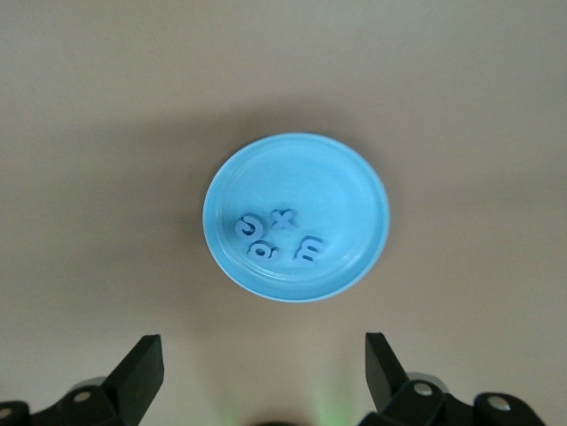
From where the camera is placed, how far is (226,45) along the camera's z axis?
1.055 feet

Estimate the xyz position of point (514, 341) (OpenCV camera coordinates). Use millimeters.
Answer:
(305, 169, 447)

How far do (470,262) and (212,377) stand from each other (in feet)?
1.24

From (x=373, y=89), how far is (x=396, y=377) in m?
0.28

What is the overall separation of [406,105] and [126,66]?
0.903 ft

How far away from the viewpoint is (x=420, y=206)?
0.38 metres

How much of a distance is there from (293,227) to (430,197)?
15.2 centimetres

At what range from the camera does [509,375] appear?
18.53 inches

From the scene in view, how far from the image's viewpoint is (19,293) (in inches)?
17.39

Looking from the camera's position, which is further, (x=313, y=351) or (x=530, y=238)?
(x=313, y=351)

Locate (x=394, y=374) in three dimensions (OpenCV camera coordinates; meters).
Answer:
(0.037, 0.054, 0.113)

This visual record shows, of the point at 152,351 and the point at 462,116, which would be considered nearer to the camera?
the point at 152,351

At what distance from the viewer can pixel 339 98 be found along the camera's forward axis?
1.105 feet

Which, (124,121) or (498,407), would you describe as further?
(124,121)

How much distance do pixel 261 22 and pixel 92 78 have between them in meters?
0.17

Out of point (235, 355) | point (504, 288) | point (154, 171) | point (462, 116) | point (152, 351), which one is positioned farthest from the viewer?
point (235, 355)

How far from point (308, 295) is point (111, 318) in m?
0.26

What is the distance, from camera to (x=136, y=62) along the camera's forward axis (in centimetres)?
32.9

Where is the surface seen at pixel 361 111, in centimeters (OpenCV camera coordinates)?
(7.7, -10.1, 34.1)

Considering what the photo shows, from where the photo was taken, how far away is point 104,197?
1.265 ft

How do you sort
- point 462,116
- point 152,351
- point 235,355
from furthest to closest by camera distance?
point 235,355
point 462,116
point 152,351

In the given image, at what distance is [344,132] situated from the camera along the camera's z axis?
13.76 inches

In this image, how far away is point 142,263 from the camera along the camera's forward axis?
1.370ft
